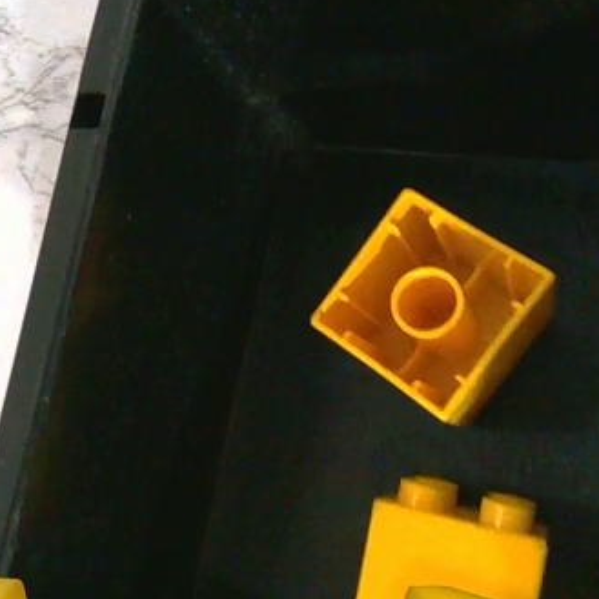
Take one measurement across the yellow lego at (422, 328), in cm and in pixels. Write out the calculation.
True size ~ 3.1 cm
Opposite edges: (386, 378), (489, 237)
Size in pixels = sqrt((489 - 386)**2 + (378 - 237)**2) = 175 px
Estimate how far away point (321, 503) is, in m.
0.18
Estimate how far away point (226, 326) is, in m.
0.18
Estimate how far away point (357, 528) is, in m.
0.17
